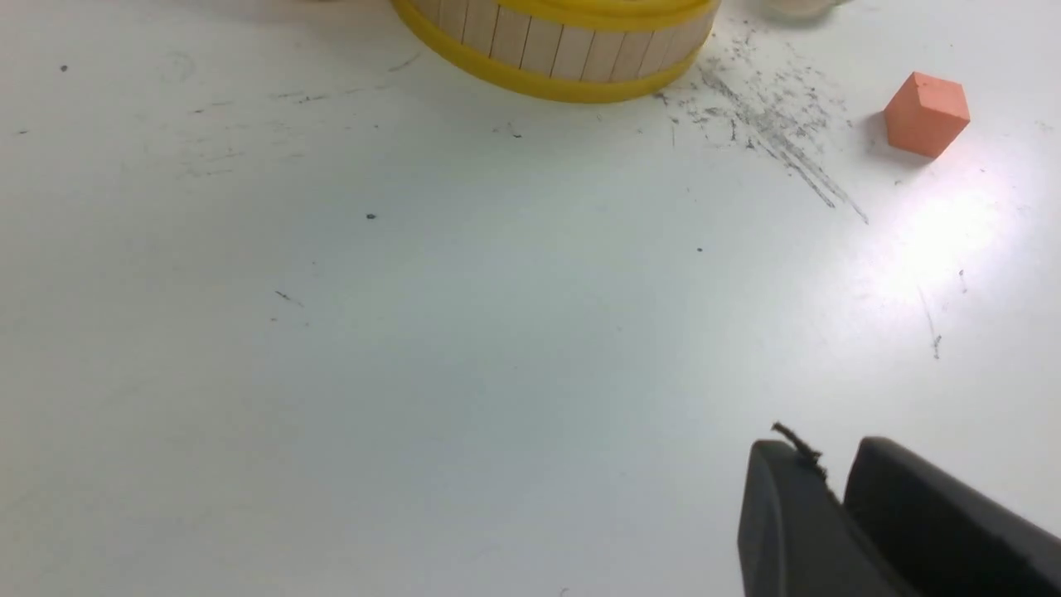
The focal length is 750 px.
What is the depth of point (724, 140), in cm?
46.4
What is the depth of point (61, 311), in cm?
32.1
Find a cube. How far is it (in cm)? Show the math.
Pixel: (926, 113)
Endpoints: (889, 104), (965, 126)
Apparent size = sqrt((965 - 889)**2 + (126 - 104)**2) = 79 px
Physical size ~ 4.8 cm
Distance from the camera = focal length * physical size / apparent size = 750 * 4.8 / 79 = 45.6 cm
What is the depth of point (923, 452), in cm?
37.1
